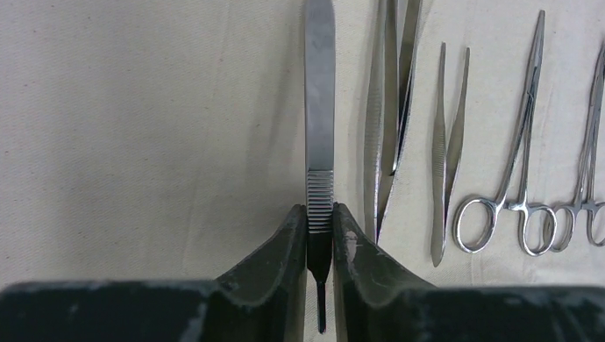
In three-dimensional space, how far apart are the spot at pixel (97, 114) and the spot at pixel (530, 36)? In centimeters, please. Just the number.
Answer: 19.6
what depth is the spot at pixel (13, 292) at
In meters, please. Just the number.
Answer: 0.036
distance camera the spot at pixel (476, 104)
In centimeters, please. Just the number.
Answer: 17.6
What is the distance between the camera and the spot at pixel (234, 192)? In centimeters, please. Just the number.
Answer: 13.9
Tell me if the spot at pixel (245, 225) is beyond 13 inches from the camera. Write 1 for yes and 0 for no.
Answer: 0
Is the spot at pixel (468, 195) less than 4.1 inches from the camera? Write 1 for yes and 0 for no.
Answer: 0
